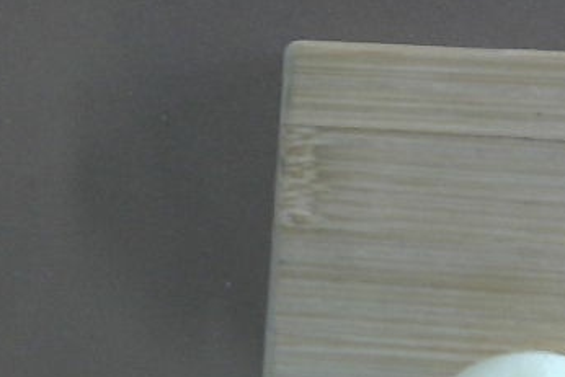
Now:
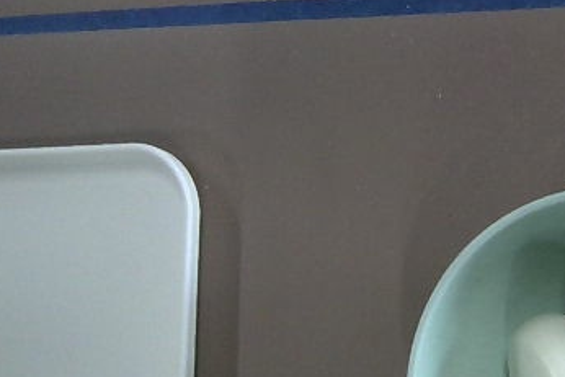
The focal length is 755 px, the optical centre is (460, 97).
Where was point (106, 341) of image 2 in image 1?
out of view
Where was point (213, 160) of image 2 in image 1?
out of view
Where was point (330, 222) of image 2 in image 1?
out of view
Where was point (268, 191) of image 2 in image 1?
out of view
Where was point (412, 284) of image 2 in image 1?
out of view
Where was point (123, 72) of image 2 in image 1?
out of view
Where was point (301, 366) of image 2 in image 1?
out of view
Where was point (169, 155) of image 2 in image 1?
out of view
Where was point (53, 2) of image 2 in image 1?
out of view
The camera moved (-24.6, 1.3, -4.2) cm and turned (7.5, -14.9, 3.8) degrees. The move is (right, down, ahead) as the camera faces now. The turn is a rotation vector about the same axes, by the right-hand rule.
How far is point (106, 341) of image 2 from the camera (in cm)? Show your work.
In image 1: out of view, so can't triangulate
Depth by eye: about 34.6 cm
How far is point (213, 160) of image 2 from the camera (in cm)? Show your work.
In image 1: out of view, so can't triangulate
Depth by eye: about 34.6 cm
